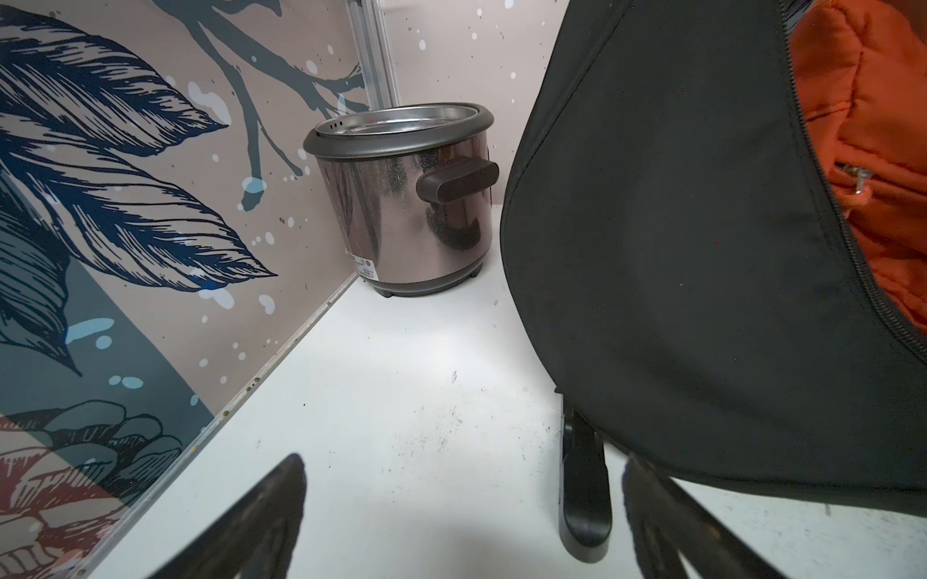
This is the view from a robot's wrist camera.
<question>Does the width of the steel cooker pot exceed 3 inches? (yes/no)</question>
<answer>Yes</answer>
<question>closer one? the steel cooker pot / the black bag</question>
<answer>black bag</answer>
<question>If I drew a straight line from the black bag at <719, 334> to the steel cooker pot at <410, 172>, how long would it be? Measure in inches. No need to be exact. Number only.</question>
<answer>10</answer>
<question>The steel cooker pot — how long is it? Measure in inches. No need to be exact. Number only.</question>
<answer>9</answer>
